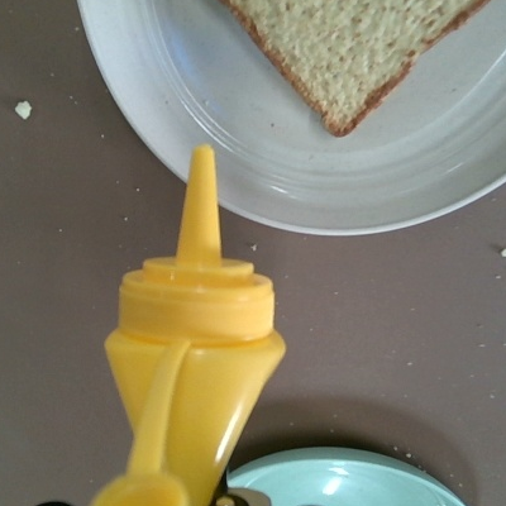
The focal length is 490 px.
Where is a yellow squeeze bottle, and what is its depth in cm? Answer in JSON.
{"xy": [204, 301], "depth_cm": 12.6}
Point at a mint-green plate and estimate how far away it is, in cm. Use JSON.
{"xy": [381, 493], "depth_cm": 32.3}
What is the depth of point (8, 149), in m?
0.24
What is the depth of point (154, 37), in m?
0.20
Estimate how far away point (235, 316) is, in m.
0.13
